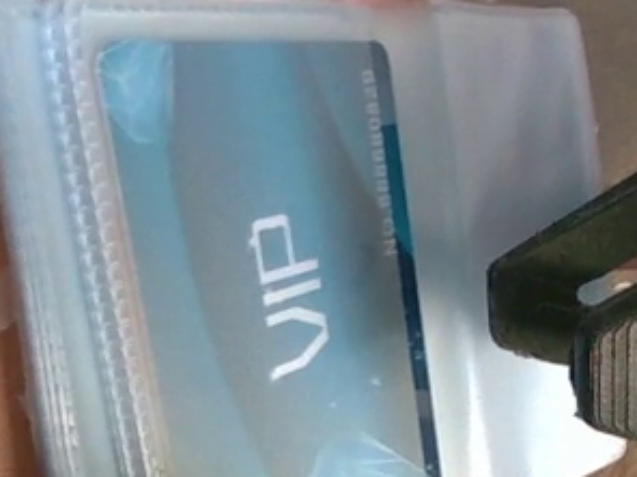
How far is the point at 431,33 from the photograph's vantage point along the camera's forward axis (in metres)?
0.14

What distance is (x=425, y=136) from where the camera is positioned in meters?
0.14

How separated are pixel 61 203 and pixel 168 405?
2.6 centimetres

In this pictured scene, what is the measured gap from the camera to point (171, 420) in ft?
0.30

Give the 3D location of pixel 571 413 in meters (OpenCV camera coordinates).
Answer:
(0.050, 0.035, 0.167)

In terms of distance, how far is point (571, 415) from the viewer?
0.549ft

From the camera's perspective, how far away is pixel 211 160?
10.0cm

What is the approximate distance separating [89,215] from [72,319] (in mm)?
11

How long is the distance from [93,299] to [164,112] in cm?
2.3

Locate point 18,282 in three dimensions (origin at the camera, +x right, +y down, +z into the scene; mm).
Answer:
(-29, 4, 81)

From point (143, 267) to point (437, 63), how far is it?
0.222 ft

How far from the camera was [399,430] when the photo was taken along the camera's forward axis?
0.13 metres

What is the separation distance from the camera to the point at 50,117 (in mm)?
83

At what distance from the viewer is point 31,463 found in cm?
8.4

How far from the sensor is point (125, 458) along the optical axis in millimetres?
88

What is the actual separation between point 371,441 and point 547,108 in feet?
0.25

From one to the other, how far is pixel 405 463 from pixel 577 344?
3.4 cm

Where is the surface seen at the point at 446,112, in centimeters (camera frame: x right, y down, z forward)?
(2.0, -2.0, 13.9)
